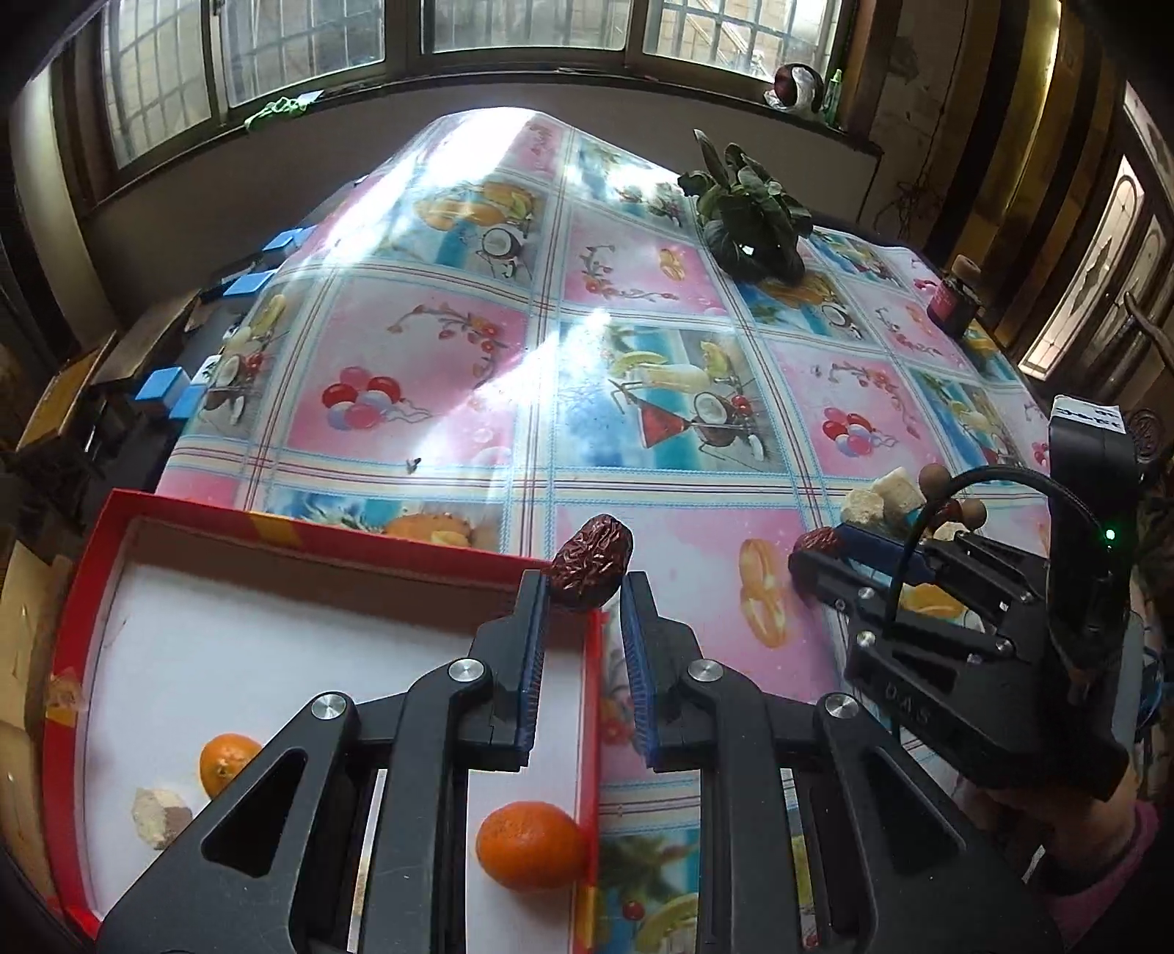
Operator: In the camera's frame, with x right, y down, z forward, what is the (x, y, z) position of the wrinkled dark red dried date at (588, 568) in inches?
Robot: (0.1, 0.9, 4.6)
